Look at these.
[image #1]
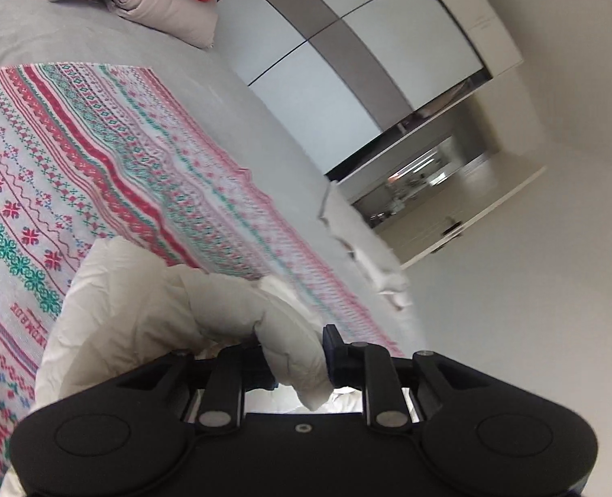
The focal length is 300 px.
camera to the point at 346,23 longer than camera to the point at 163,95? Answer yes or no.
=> yes
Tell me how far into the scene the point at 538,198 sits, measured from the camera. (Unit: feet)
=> around 5.8 ft
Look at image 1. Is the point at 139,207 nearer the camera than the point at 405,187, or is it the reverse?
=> the point at 139,207
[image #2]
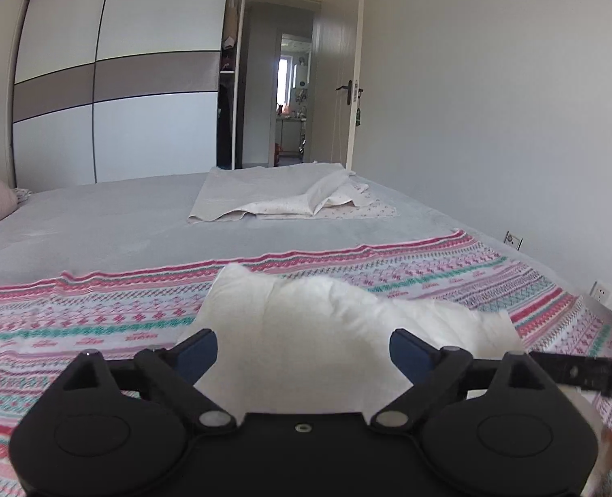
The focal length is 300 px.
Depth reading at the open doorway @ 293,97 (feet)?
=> around 14.2 ft
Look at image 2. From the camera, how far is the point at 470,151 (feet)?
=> around 4.2 ft
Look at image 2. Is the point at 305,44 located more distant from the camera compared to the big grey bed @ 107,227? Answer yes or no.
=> yes
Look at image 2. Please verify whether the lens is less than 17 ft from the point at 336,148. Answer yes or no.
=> yes
